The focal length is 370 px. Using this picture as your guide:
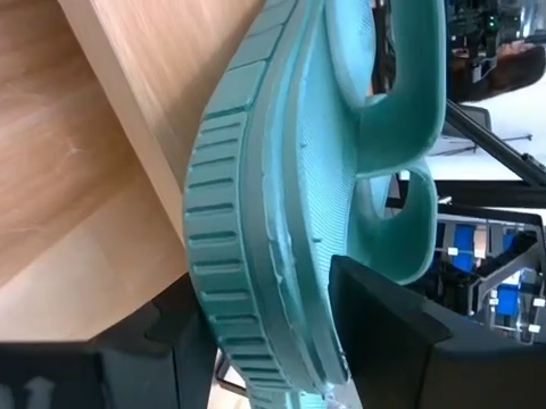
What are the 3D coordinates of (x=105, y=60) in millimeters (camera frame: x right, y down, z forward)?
(-49, -42, 104)

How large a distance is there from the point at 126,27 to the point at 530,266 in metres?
1.023

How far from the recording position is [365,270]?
0.303 ft

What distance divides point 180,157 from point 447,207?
2.011 ft

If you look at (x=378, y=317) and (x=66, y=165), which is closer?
(x=378, y=317)

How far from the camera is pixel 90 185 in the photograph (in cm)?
14.7

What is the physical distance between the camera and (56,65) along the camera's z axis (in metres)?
0.132

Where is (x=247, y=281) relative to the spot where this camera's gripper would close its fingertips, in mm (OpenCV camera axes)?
(-7, -4, -33)

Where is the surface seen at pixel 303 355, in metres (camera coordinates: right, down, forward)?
(0.007, 0.034, 0.083)

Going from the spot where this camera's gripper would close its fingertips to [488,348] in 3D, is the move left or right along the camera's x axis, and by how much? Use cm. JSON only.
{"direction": "right", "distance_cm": 3.0}

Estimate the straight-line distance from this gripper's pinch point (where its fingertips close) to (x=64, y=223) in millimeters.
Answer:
88

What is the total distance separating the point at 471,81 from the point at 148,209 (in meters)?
1.866

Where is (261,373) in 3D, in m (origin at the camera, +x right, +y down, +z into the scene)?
(-0.003, 0.040, 0.086)

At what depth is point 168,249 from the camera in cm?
19.1

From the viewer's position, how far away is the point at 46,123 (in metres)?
0.129

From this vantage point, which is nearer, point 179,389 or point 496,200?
point 179,389

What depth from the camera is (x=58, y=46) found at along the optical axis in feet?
0.435

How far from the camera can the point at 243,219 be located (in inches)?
3.03

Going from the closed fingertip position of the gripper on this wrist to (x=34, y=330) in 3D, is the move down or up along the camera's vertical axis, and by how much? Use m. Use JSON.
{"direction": "down", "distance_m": 0.026}

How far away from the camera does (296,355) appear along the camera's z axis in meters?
0.083

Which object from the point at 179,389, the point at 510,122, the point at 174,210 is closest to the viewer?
the point at 179,389

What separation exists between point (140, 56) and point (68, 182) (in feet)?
0.199

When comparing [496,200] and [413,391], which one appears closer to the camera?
[413,391]

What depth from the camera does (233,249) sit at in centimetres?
7.6

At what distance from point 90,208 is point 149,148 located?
0.048 metres

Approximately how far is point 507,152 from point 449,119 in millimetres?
96

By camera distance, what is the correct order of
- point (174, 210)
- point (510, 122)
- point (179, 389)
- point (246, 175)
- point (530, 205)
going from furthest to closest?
point (510, 122) → point (530, 205) → point (174, 210) → point (246, 175) → point (179, 389)
